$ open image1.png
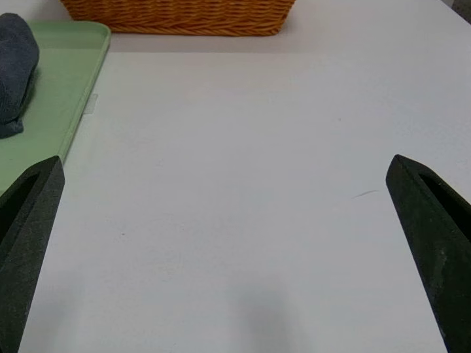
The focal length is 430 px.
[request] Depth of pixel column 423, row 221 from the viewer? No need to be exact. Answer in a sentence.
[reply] Pixel column 423, row 221 sits about 103 mm away.
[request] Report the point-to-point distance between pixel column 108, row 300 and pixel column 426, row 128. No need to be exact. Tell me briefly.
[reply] roughly 270 mm
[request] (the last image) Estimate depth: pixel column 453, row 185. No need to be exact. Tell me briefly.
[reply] Around 295 mm.
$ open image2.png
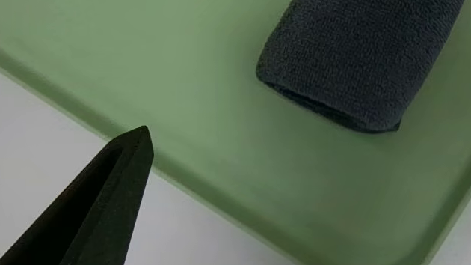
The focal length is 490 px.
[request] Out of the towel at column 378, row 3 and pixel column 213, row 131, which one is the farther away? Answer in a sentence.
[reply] My answer is pixel column 213, row 131.
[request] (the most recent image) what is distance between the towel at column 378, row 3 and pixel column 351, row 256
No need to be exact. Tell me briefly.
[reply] About 120 mm apart.
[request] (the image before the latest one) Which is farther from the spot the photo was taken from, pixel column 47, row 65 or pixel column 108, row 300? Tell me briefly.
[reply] Pixel column 47, row 65, I'd say.
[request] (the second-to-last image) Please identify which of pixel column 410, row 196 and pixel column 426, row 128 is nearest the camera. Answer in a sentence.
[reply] Pixel column 410, row 196 sits closer.
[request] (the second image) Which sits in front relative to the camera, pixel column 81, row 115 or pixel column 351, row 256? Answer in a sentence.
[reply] Pixel column 351, row 256 is closer.
